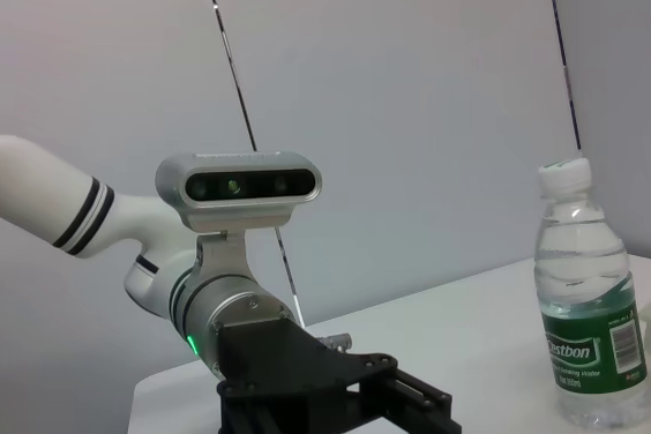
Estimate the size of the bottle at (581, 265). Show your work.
True size ~ 17.9 cm
Edges: (564, 162), (608, 428)
Size in the image = sqrt((608 - 564)**2 + (428 - 162)**2) = 270 px
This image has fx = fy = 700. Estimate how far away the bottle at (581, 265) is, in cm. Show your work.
Depth = focal length * true size / size in the image = 700 * 17.9 / 270 = 46.4 cm
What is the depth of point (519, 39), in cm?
86.2
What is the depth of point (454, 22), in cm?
84.4
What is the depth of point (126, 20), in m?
0.778
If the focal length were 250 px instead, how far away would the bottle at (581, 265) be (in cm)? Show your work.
Depth = focal length * true size / size in the image = 250 * 17.9 / 270 = 16.6 cm
